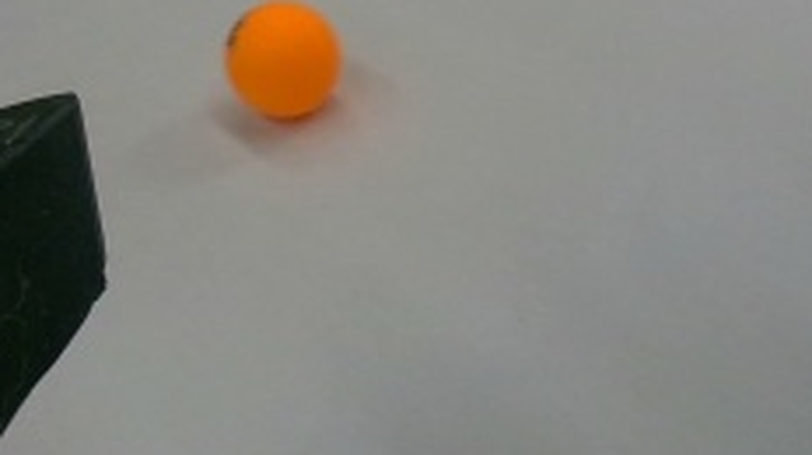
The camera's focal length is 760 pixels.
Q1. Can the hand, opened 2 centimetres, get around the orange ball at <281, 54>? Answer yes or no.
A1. no

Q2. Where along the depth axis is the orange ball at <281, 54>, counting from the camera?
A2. 25.1 centimetres.

